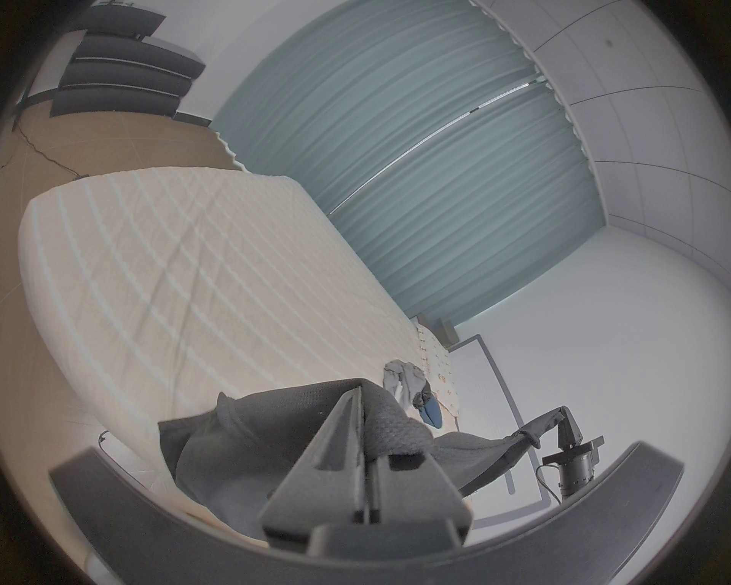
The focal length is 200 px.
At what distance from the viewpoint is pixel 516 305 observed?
1623mm

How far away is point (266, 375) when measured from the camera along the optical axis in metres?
0.40

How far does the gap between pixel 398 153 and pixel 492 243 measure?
1138mm

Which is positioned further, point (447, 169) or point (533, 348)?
point (447, 169)

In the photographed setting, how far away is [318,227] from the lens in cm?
113.0

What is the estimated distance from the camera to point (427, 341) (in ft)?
4.93

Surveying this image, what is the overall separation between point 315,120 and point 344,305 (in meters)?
1.57

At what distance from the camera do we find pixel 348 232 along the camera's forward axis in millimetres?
1703

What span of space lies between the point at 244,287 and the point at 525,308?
6.895 ft

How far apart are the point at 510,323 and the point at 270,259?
6.286 feet

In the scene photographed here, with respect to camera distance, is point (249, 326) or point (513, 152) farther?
point (513, 152)

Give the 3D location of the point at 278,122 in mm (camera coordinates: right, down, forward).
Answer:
(-754, -1478, 1308)

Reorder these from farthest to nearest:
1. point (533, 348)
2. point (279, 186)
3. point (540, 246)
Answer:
point (540, 246) > point (533, 348) > point (279, 186)

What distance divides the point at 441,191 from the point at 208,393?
5.932 feet

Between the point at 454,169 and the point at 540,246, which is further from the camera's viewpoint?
the point at 540,246

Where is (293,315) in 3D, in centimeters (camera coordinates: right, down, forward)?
(-21.7, 7.3, 58.1)

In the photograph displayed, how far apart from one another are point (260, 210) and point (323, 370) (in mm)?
668

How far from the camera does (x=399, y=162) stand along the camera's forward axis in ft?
4.58

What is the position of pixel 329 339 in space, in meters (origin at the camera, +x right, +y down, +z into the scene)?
(-0.121, 0.163, 0.660)

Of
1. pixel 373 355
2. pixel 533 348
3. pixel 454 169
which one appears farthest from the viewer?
pixel 454 169

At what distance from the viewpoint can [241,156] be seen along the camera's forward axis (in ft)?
4.78

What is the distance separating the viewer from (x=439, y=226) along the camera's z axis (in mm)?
1588

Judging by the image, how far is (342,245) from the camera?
1.30 metres
